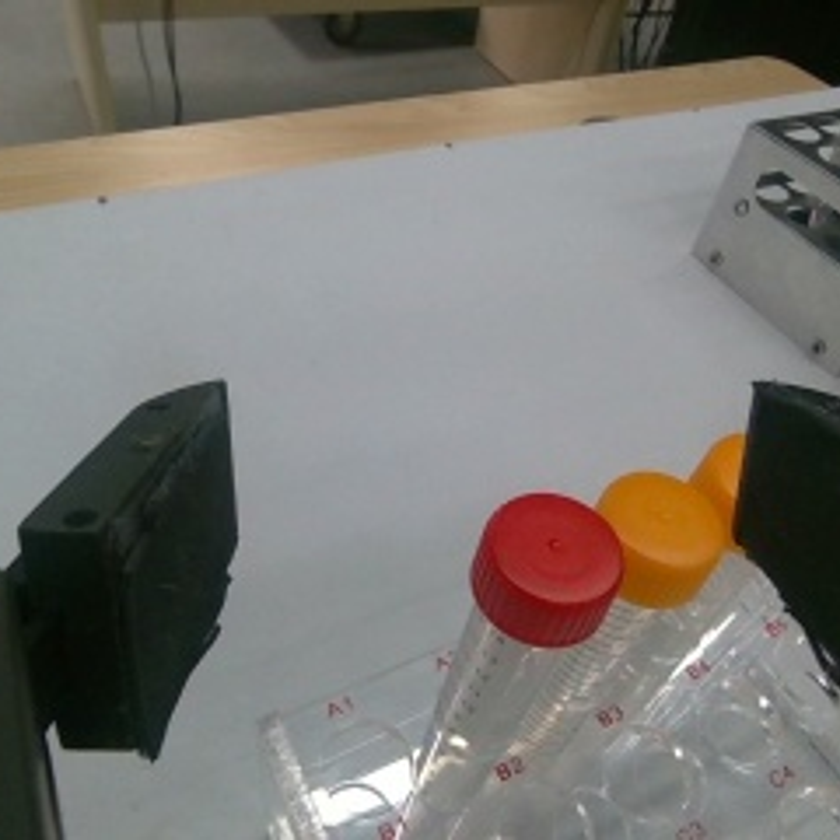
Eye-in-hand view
To bring the red cap at (547,568) to the horizontal middle of the image, push it to the left.
Centring the orange cap at (663,519) horizontally in the photo means moving it to the left.
